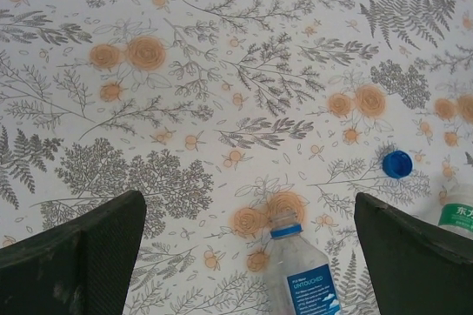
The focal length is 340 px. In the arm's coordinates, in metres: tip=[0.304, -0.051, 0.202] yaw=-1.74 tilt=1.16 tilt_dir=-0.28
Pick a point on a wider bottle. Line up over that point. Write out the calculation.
Wider bottle: pixel (463, 207)
Spot straight below the gripper: (204, 228)
Gap right in the picture ≈ 0.271 m
Gap up in the picture ≈ 0.023 m
Picture right, in the arm's axes = (cos(yaw), sin(yaw)) = (cos(-1.74), sin(-1.74)) = (-0.168, -0.986)
Picture up, in the arm's axes = (-sin(yaw), cos(yaw)) = (0.986, -0.168)
Move = gap right × picture right + gap up × picture up = 0.271 × (-0.168, -0.986) + 0.023 × (0.986, -0.168) = (-0.023, -0.271) m
Target = tip + move = (0.304, -0.051) + (-0.023, -0.271) = (0.281, -0.322) m
Distance to move = √((-0.023)² + (-0.271)²) = 0.272 m
Lined up already (within 0.02 m)? 0.272 ≥ 0.02, so no
